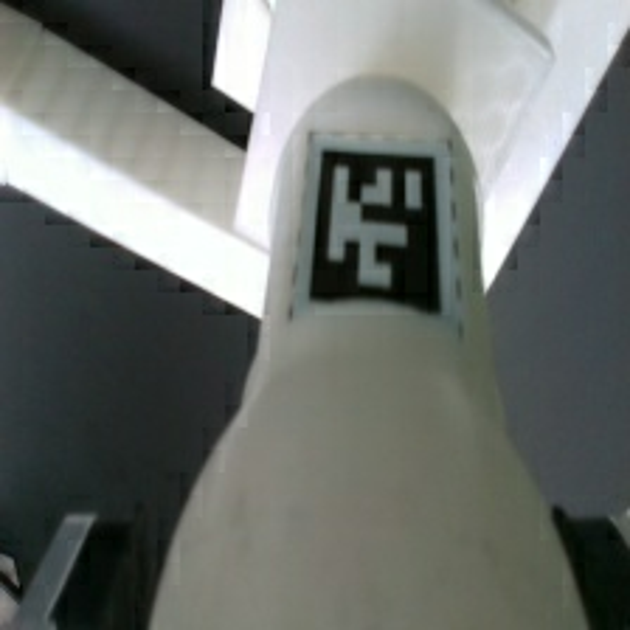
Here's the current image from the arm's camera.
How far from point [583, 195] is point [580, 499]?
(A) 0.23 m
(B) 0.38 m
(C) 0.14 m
(C)

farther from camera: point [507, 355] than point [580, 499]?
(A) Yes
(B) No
(B)

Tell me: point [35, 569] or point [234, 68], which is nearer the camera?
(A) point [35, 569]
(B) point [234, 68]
(B)

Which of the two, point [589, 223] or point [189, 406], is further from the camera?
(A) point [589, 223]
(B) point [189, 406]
(B)

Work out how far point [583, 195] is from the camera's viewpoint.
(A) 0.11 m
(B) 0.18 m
(B)

